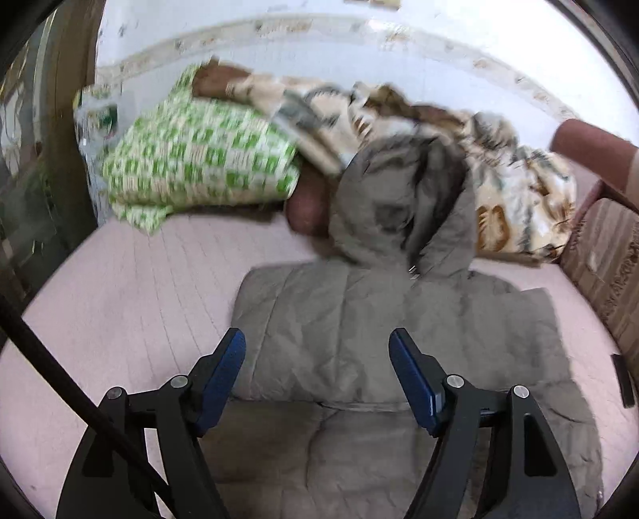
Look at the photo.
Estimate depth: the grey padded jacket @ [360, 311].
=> 246 mm.
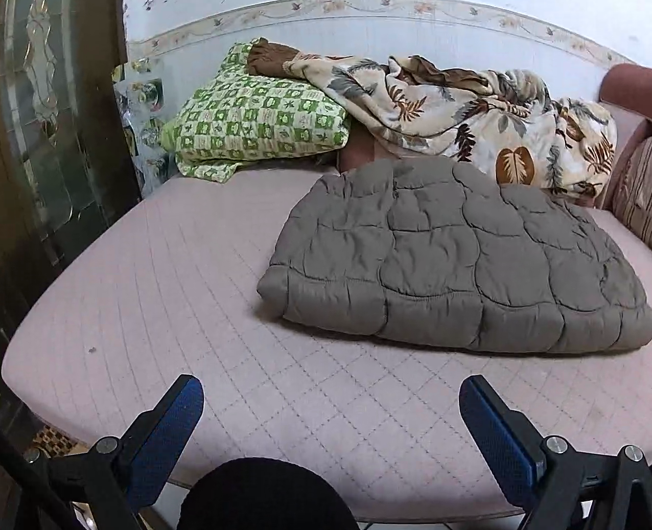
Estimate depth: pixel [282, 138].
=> 722 mm.
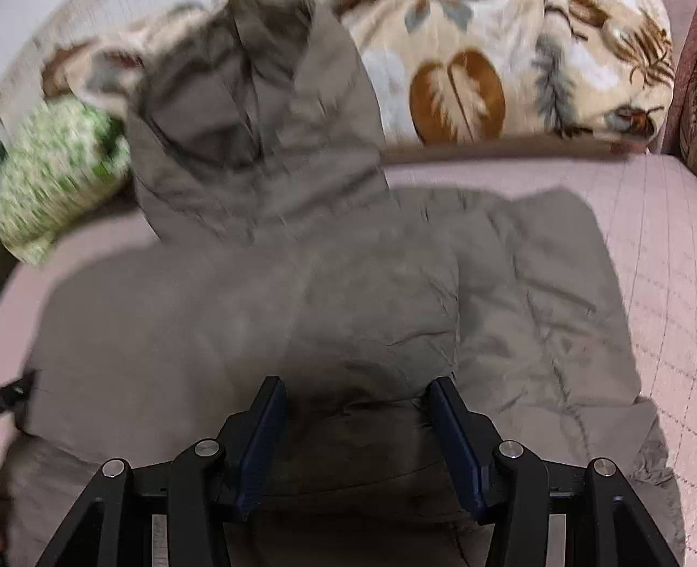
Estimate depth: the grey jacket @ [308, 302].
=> 162 mm.
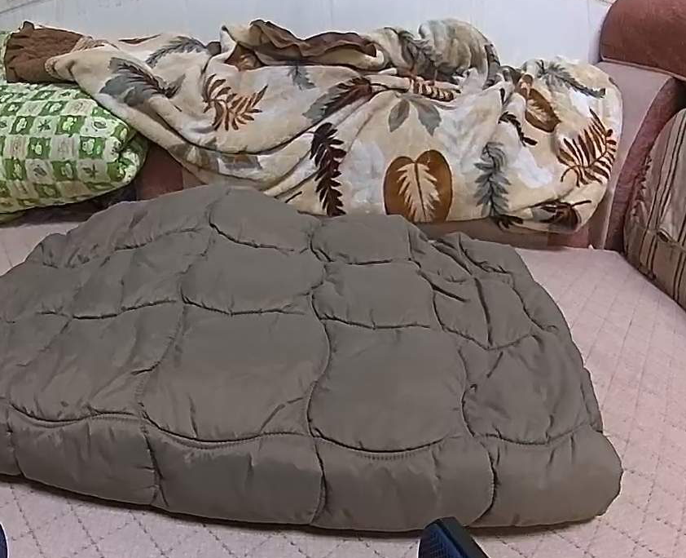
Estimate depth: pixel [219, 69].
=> 816 mm.
